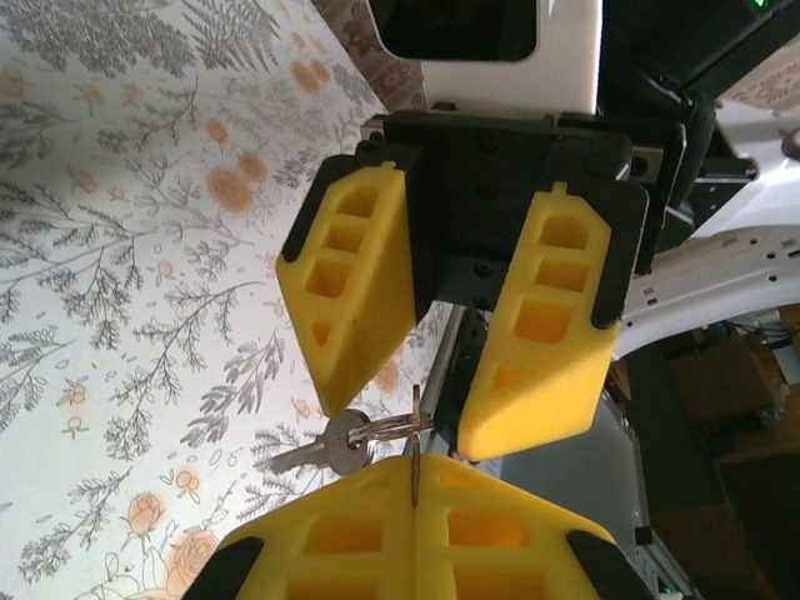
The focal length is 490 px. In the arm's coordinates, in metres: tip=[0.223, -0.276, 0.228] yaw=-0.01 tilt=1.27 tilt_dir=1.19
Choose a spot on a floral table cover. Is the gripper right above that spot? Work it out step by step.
Floral table cover: pixel (170, 125)
Going straight down, the gripper lands at: (36, 584)
Error right in the picture ≈ -0.032 m (measured in the arm's xy plane; from this camera angle, the point appears right of the landing spot)
Error up in the picture ≈ 0.293 m
Picture right, in the arm's axes = (cos(yaw), sin(yaw)) = (cos(-0.01), sin(-0.01)) = (1.000, -0.010)
Picture up, in the arm's axes = (-sin(yaw), cos(yaw)) = (0.010, 1.000)
Move = error right × picture right + error up × picture up = -0.032 × (1.000, -0.010) + 0.293 × (0.010, 1.000) = (-0.029, 0.293) m
Target = tip + move = (0.223, -0.276) + (-0.029, 0.293) = (0.194, 0.017) m
Length of the move = √((-0.029)² + 0.293²) = 0.294 m
Lined up (within 0.02 m)? 0.294 ≥ 0.02, so no
